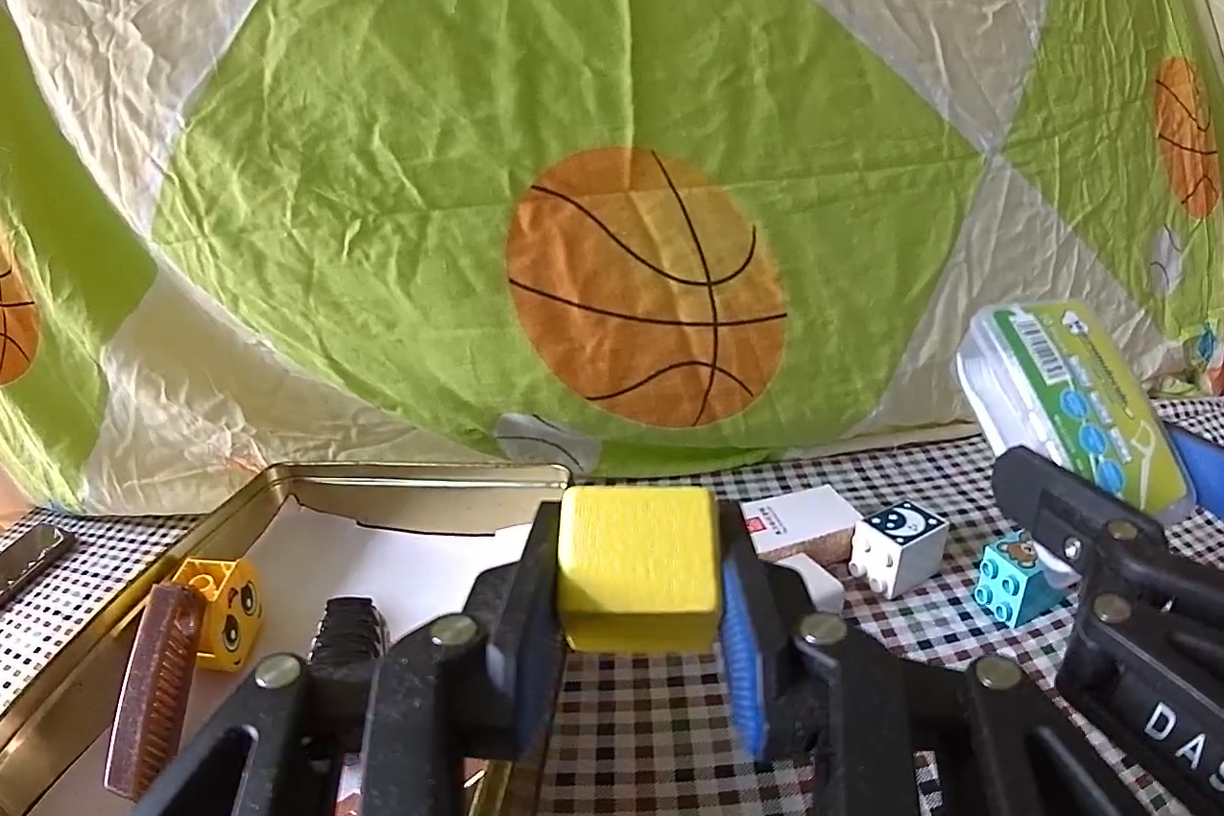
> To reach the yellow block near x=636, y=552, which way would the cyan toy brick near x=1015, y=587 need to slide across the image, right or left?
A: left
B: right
A
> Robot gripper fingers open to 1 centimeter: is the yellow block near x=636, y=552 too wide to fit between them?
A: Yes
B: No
A
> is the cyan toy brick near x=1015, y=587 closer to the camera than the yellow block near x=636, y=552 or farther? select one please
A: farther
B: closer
A
